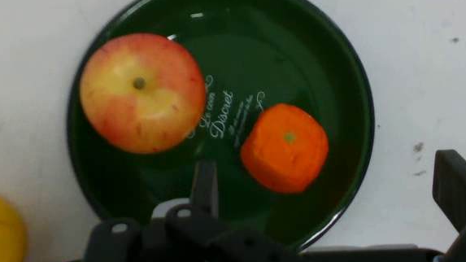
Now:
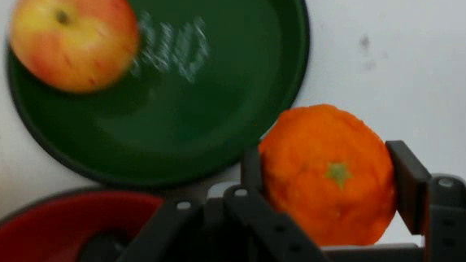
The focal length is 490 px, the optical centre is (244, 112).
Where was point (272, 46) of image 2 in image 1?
[330, 136]
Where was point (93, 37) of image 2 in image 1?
[166, 108]
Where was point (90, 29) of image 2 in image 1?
[165, 101]
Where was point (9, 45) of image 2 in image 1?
[75, 92]
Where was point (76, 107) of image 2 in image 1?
[125, 162]
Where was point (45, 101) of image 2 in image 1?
[97, 152]
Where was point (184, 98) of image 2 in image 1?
[233, 172]
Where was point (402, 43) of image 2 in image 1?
hidden
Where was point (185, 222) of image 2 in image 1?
on the gripper
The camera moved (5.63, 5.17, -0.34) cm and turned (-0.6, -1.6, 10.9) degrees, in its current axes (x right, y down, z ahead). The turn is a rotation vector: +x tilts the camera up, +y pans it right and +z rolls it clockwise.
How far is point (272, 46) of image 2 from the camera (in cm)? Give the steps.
Match in image 1: (330, 136)
Lens distortion: small
Without the rotation = (330, 136) rotated by (0.6, 1.6, -10.9) degrees = (347, 113)
Parallax in x = 347 - 272 = 75 px
Pixels from centre = 347 - 244 = 103 px
Depth = (focal length * move right - pixels from centre * move ahead) / parallax = (490 * 5.63 - 103 * (-0.34)) / 75 = (2758.7 - (-35.02)) / 75 = 2793.72 / 75 = 37.2 cm
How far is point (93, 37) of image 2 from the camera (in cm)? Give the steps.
Match in image 1: (166, 108)
Lens distortion: small
Without the rotation = (166, 108) rotated by (0.6, 1.6, -10.9) degrees = (180, 116)
Parallax in x = 180 - 93 = 87 px
Pixels from centre = 180 - 244 = -64 px
Depth = (focal length * move right - pixels from centre * move ahead) / parallax = (490 * 5.63 - (-64) * (-0.34)) / 87 = (2758.7 - 21.76) / 87 = 2736.94 / 87 = 31.5 cm
